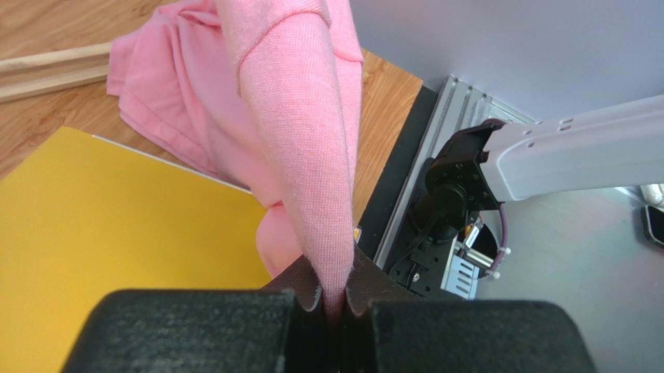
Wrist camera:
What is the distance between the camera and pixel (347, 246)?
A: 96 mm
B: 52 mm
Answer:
A
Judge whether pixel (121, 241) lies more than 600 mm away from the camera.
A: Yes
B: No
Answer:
B
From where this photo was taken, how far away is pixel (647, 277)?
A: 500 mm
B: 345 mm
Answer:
A
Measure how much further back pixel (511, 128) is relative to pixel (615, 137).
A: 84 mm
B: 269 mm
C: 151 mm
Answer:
A
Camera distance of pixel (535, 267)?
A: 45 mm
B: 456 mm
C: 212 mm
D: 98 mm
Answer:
B
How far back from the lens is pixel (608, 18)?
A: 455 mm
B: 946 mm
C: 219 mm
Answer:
A
